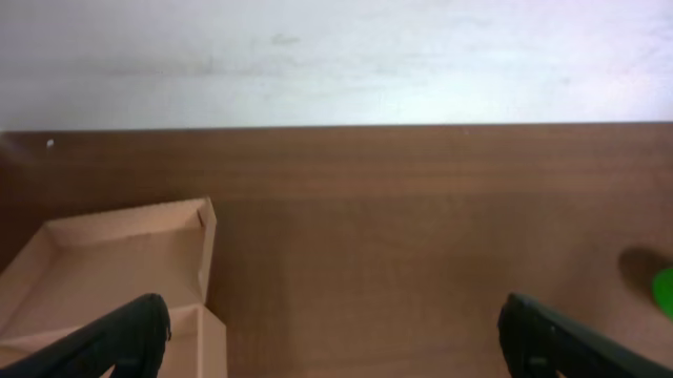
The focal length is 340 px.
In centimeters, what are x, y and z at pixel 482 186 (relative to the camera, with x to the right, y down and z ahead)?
(23.5, -0.6, 55.5)

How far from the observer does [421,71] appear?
532 mm

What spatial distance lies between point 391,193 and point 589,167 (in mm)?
352

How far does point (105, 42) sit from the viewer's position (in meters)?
0.47

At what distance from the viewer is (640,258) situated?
49.0cm

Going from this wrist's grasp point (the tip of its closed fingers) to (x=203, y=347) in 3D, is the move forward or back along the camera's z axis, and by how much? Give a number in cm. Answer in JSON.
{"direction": "forward", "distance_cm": 23.1}

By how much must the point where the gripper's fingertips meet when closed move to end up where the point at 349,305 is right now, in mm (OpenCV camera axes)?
(17, 117, 351)

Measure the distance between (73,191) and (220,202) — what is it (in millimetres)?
237

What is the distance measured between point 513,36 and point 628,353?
53.1 centimetres

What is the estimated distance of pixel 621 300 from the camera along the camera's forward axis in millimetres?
455

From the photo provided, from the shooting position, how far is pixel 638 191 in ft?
1.82

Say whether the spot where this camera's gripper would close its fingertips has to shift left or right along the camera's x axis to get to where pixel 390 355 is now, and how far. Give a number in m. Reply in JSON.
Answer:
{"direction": "right", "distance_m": 0.065}

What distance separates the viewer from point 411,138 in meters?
0.61

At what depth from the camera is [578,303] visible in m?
0.45

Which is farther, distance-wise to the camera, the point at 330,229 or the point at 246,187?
the point at 246,187

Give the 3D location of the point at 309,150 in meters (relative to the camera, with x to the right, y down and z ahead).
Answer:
(-0.048, -0.068, 0.590)

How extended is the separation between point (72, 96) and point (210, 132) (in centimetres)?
21.7

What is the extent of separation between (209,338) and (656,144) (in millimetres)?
795

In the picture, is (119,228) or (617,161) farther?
(617,161)

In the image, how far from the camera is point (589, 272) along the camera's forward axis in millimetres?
477

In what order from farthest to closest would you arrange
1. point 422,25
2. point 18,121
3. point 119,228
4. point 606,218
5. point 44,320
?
point 18,121
point 606,218
point 422,25
point 119,228
point 44,320

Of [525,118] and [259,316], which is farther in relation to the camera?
[525,118]

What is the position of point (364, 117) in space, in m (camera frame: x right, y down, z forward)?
(0.047, -0.130, 0.610)

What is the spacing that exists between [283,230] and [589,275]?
0.44m

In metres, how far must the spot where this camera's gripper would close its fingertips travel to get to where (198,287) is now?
0.31

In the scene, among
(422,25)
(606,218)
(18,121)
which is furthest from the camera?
(18,121)

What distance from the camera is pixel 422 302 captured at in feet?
1.47
